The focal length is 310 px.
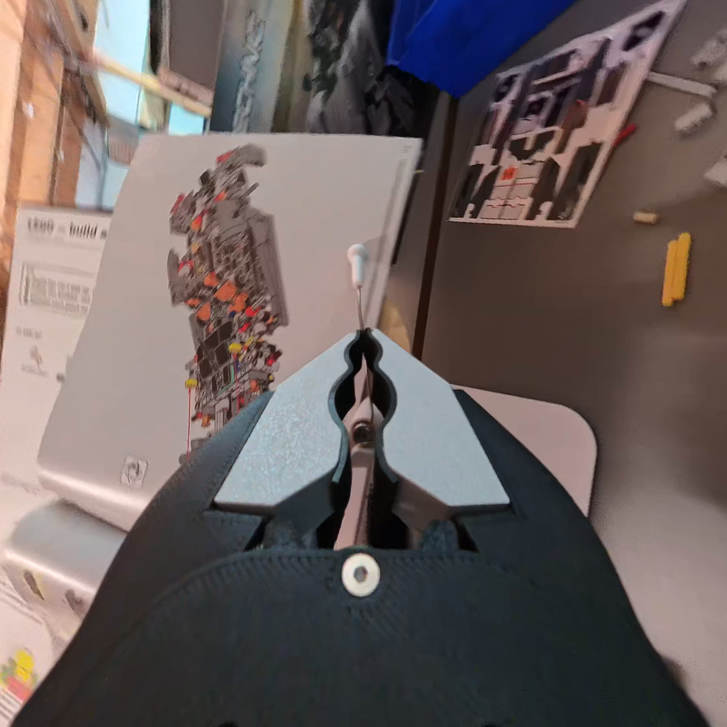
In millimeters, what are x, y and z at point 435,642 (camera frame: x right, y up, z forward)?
(10, -39, 42)

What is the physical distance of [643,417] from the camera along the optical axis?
0.19 meters

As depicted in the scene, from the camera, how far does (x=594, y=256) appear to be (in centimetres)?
22.8

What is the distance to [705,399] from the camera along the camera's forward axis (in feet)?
0.56

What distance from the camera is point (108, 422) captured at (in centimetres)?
18.6

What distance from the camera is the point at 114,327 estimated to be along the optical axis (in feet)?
0.63

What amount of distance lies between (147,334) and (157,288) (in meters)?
0.03

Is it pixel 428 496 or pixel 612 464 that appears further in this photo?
pixel 612 464

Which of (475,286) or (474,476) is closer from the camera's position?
(474,476)

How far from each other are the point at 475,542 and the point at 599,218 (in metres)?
0.27

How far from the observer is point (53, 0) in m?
3.99

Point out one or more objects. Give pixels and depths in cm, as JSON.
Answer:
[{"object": "open instruction booklet", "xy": [275, 298], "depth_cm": 17.2}]

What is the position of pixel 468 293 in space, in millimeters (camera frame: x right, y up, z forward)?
(113, 76, 329)

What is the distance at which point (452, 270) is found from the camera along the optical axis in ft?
1.16

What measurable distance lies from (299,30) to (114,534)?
478 mm

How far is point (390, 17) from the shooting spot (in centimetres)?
35.5

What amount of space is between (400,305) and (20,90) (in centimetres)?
714.7

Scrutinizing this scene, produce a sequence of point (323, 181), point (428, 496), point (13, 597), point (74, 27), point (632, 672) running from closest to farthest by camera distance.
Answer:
point (632, 672) < point (428, 496) < point (323, 181) < point (13, 597) < point (74, 27)
